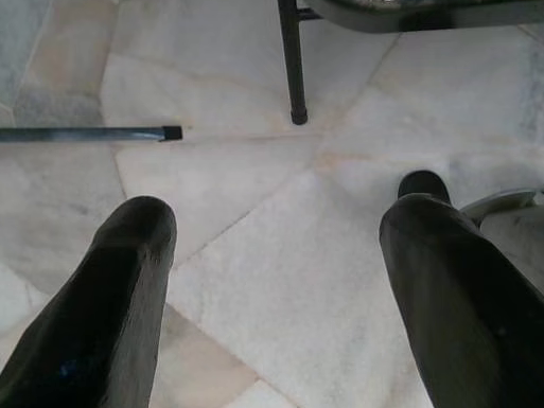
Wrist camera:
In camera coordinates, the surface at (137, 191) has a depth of 63.7 centimetres.
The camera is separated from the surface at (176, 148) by 62.8 centimetres.
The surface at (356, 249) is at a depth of 60.4 centimetres.
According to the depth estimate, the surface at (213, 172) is 62.3 centimetres from the camera.
